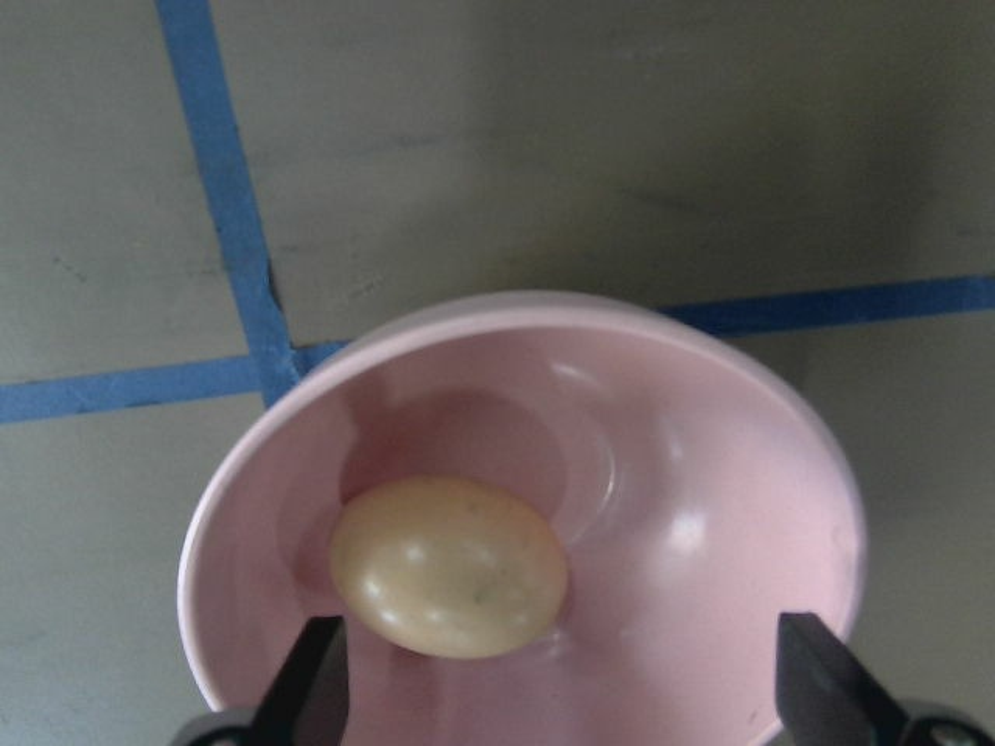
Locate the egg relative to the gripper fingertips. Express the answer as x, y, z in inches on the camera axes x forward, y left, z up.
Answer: (0.2, 1.0, 0.6)
